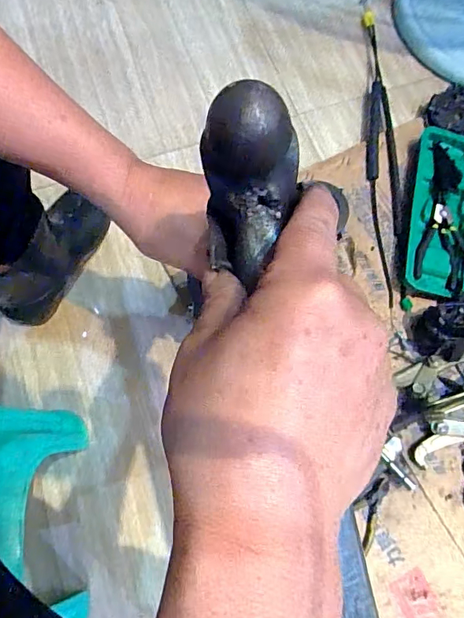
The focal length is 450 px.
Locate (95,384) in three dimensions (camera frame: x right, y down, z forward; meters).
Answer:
(-0.202, 0.112, 0.680)

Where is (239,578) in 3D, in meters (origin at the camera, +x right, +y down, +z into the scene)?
(0.002, 0.072, 0.121)

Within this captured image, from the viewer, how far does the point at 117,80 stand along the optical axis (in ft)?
2.876

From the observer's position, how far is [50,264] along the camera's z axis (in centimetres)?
63.9

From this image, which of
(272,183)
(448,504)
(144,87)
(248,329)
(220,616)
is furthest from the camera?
(144,87)

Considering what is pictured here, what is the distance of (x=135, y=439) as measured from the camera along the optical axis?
652 millimetres

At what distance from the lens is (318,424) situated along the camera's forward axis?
0.458ft

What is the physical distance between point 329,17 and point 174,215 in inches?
34.07

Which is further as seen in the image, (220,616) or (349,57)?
(349,57)

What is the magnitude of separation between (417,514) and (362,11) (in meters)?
0.965

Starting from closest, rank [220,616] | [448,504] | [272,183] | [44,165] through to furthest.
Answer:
[220,616] < [272,183] < [44,165] < [448,504]

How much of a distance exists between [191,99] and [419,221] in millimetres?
476

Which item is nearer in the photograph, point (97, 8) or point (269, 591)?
point (269, 591)

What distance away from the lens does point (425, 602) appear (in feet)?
1.855

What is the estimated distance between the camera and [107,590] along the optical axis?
58.1cm

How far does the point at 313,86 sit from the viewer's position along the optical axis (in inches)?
33.78

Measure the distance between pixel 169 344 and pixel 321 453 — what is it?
1.835 ft

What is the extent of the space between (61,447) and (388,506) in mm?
430

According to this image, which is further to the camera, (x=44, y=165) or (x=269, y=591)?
(x=44, y=165)

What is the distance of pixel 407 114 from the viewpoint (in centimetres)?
84.0

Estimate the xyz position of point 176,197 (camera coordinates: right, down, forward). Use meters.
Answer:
(-0.040, -0.080, 0.329)

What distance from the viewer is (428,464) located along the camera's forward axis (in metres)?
0.616

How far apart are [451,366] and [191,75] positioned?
694 millimetres
